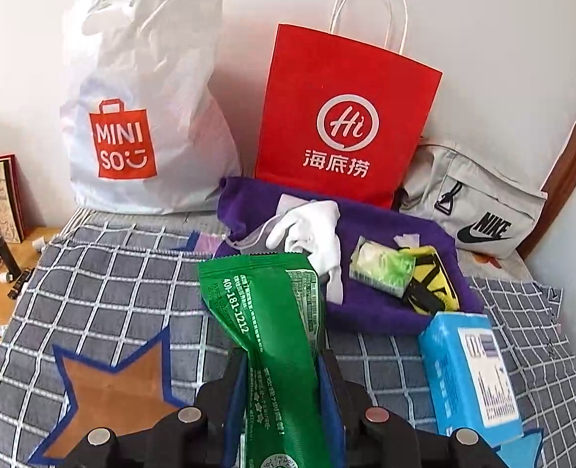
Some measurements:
Query: Which of the two, the checked blanket at [100, 293] or the glossy green foil packet at [274, 357], is further from the camera?
Result: checked blanket
Query: Does the point at [353, 348] appear deeper in the image than the point at [372, 259]? Reply YES or NO.
Result: NO
Query: Which one is closer up, the point at [263, 60] or the point at [181, 151]?
Result: point at [181, 151]
Query: In this picture, how far from the camera is the point at [427, 164]? Measure in meters. Roughly is fine. Just the number.
Result: 0.46
Query: If you measured straight from the point at [477, 402] to the checked blanket at [100, 293] with a ruler, what would you get? Measure in meters. Roughly is fine. Just the number.
Result: 0.41
Query: Depth to the point at [125, 427], please. Measure in meters. Roughly is fine. Just the number.
Result: 0.19
